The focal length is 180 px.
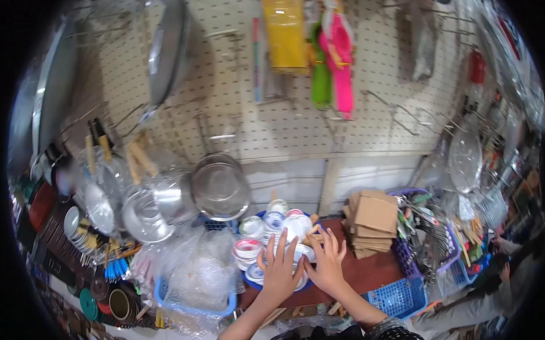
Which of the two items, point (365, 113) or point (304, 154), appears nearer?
point (365, 113)

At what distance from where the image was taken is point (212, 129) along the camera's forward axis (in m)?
0.49

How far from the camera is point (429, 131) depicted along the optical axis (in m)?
0.48

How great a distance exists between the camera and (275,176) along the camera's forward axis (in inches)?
26.43

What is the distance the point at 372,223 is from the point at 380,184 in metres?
0.31

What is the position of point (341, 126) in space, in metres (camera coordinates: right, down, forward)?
(0.206, -0.132, 0.495)

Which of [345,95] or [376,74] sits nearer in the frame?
[345,95]

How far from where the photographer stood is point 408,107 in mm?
427

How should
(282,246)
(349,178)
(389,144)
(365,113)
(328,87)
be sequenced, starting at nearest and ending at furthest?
1. (328,87)
2. (282,246)
3. (365,113)
4. (389,144)
5. (349,178)

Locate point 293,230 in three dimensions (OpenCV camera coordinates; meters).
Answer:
(0.064, 0.190, 0.539)

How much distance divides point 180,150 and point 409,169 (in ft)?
3.21

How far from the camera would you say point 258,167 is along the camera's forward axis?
64.5 cm

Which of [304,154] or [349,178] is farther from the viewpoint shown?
[349,178]

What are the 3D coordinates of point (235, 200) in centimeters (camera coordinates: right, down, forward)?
(-11.4, 9.1, 52.8)

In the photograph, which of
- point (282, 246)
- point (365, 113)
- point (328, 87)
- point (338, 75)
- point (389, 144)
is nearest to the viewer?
point (338, 75)

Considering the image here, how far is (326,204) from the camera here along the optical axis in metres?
0.76

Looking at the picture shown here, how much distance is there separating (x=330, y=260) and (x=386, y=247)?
0.38 m

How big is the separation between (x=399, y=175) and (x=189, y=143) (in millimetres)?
921

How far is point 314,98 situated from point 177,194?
415 mm

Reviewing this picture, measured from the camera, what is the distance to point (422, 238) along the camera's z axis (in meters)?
0.44

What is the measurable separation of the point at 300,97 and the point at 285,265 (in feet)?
1.34

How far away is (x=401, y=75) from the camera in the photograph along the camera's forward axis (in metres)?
0.36

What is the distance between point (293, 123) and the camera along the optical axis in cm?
49.1
